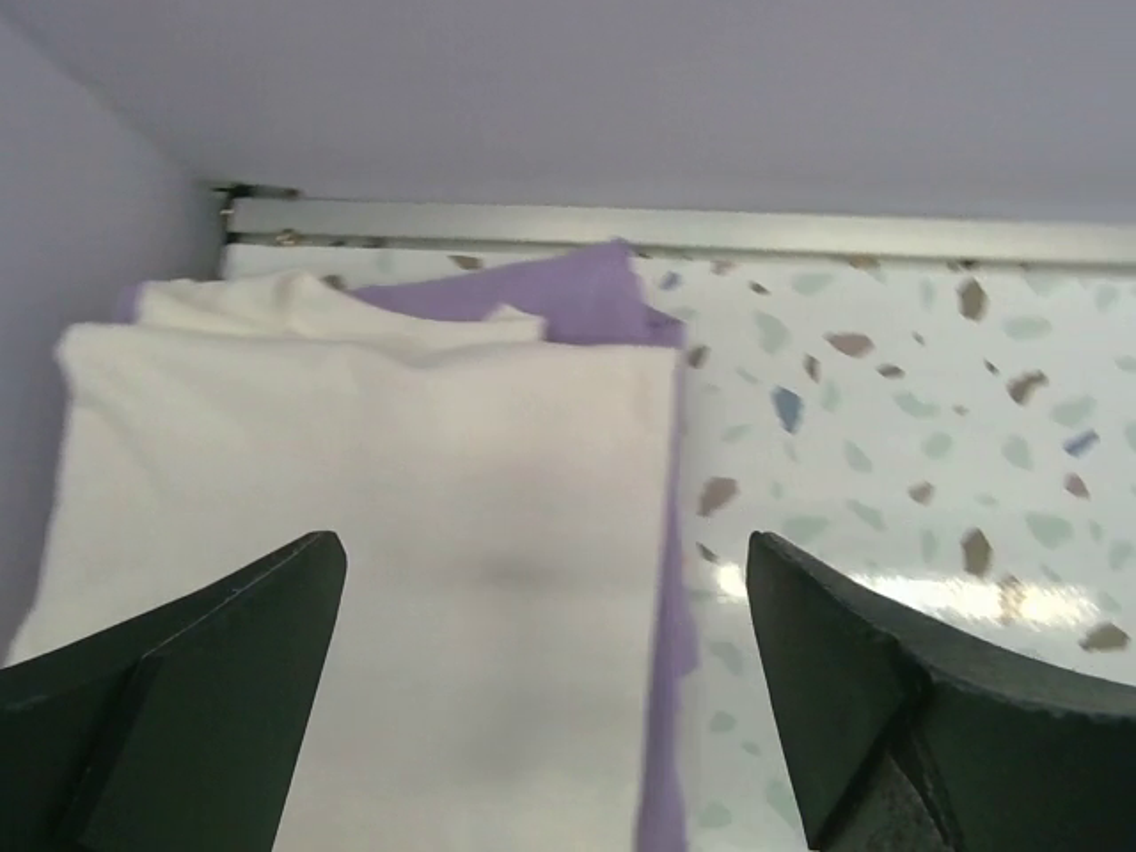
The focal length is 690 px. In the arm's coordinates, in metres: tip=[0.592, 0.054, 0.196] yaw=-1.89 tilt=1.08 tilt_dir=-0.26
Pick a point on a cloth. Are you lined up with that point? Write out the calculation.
Cloth: pixel (490, 501)
Where the gripper would land, going straight down: (592, 569)
Error right in the image ≈ -0.040 m
Error up in the image ≈ 0.027 m
Image right, in the arm's axes = (cos(yaw), sin(yaw)) = (cos(-1.89), sin(-1.89)) = (-0.314, -0.949)
Image up, in the arm's axes = (-sin(yaw), cos(yaw)) = (0.949, -0.314)
Move = error right × image right + error up × image up = -0.040 × (-0.314, -0.949) + 0.027 × (0.949, -0.314) = (0.038, 0.029) m
New position = tip + move = (0.592, 0.054) + (0.038, 0.029) = (0.630, 0.083) m
Distance to move = √(0.038² + 0.029²) = 0.048 m
Lined up (within 0.02 m)? 0.048 ≥ 0.02, so no
